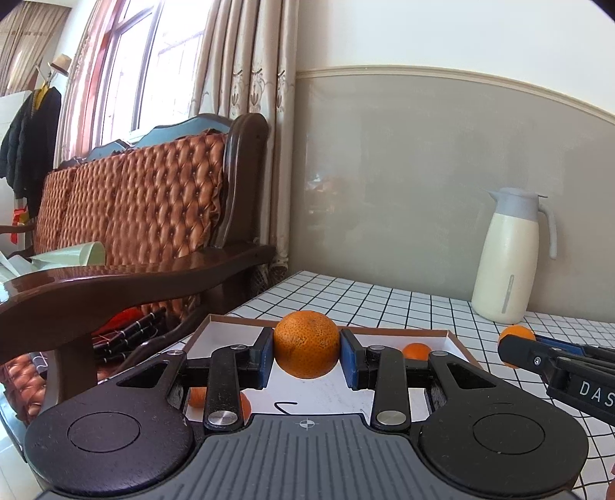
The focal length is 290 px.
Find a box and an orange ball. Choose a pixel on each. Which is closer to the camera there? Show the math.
Box: at (325, 394), depth ~ 29.0 cm
Orange ball: at (306, 339), depth ~ 12.7 cm
Comparison: 12.7 < 29.0
Closer: orange ball
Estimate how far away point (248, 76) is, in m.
0.654
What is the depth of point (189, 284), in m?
0.449
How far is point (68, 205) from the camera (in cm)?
94.6
